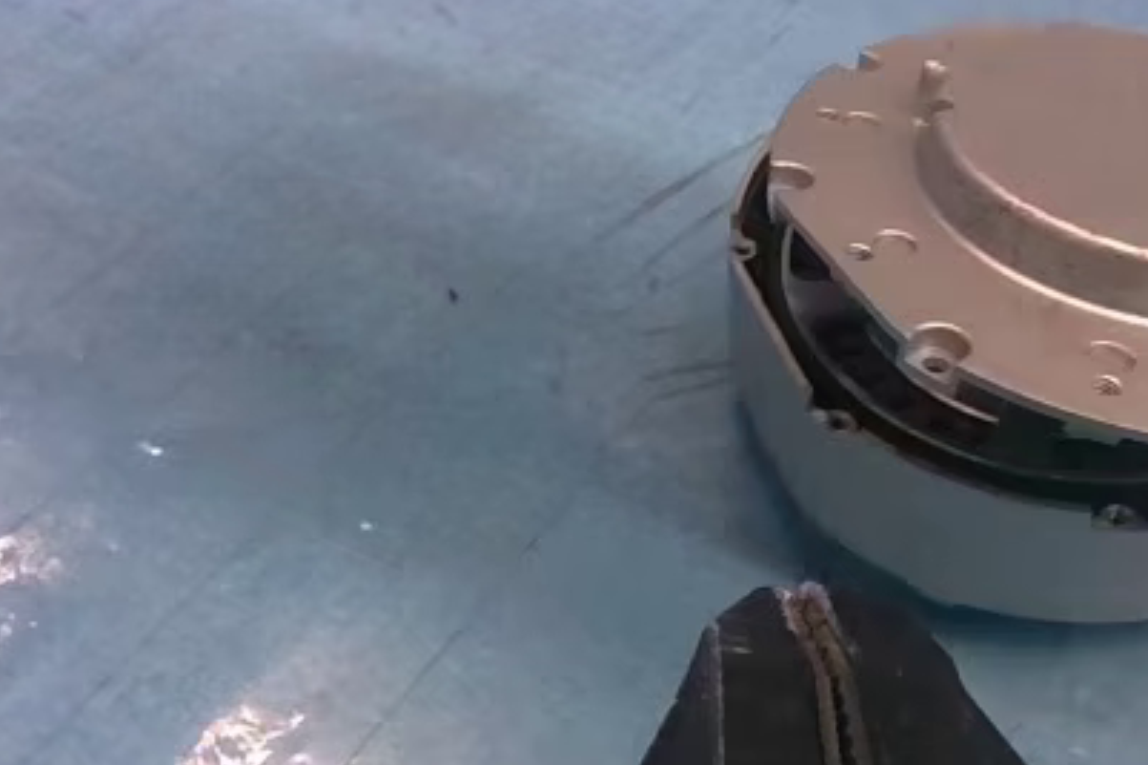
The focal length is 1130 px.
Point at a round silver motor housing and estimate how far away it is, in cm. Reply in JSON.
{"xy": [1026, 540], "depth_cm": 13.4}
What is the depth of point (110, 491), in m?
0.173
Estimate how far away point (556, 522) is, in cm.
16.8
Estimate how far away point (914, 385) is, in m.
0.136
